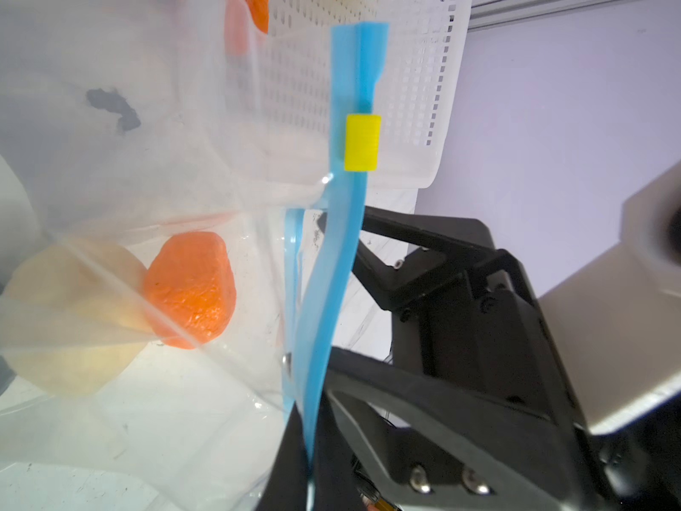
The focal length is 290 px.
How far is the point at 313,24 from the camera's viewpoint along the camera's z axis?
0.959ft

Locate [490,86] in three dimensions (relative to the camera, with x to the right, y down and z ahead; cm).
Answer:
(30.5, -32.5, 61.6)

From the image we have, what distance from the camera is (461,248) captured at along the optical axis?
13.6cm

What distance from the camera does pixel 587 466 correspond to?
95 millimetres

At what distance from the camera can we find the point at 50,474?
19.2cm

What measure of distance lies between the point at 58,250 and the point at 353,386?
20.2cm

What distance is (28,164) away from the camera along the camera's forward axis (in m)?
0.15

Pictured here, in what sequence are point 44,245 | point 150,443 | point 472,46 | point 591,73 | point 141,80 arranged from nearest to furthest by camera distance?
point 44,245, point 141,80, point 150,443, point 591,73, point 472,46

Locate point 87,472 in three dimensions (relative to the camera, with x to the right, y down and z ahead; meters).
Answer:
(-0.203, 0.163, 0.213)

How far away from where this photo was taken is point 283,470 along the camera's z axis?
2.55 inches

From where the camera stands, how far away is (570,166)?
568 millimetres

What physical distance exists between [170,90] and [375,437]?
244 millimetres

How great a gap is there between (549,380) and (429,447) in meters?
0.05

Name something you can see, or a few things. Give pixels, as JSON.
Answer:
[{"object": "light-blue zipper", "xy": [332, 288]}]

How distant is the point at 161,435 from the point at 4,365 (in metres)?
0.15

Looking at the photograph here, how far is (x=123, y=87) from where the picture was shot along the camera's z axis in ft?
0.58

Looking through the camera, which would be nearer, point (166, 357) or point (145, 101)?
point (145, 101)
